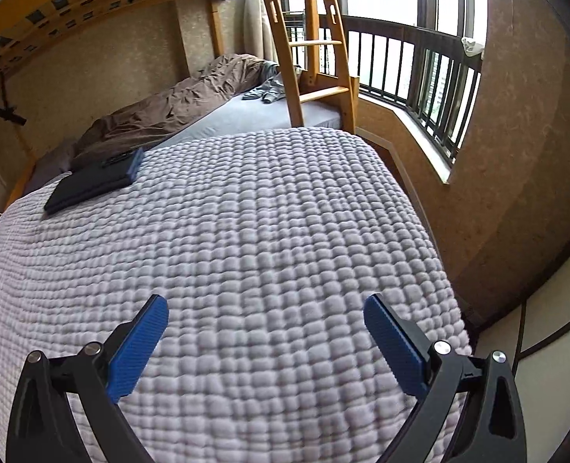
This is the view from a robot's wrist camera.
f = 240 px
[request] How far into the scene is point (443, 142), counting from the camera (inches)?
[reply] 44.7 in
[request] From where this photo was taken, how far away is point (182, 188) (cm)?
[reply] 21.6 cm
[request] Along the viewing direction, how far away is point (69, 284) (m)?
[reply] 0.146 m
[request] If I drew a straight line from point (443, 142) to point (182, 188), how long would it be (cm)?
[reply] 147.4 cm
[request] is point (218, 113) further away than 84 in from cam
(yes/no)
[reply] No
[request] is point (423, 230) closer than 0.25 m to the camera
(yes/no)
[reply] Yes
